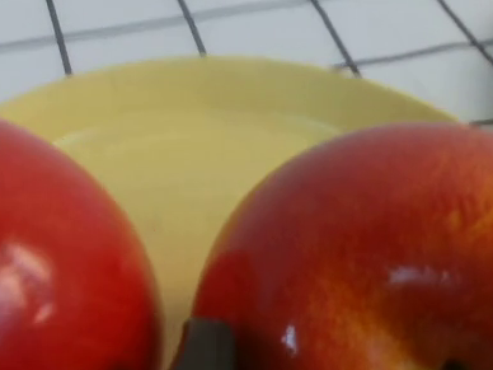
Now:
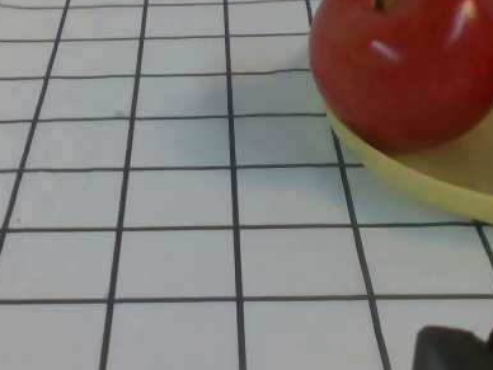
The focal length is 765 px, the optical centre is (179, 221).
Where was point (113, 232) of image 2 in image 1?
out of view
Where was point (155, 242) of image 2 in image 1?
out of view
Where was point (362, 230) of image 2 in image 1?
out of view
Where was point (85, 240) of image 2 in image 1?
out of view
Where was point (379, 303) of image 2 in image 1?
out of view
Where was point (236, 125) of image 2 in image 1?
out of view
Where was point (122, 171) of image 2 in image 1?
out of view
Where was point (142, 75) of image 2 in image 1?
out of view
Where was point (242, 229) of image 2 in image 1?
out of view
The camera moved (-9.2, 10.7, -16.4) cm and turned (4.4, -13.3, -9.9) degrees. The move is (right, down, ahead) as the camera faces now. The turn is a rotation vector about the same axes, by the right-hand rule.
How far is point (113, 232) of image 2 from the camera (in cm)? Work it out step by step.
Match in image 1: out of view, so can't triangulate
Depth ≈ 32.0 cm
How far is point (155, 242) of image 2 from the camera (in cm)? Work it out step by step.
Match in image 1: out of view, so can't triangulate
Depth ≈ 31.3 cm
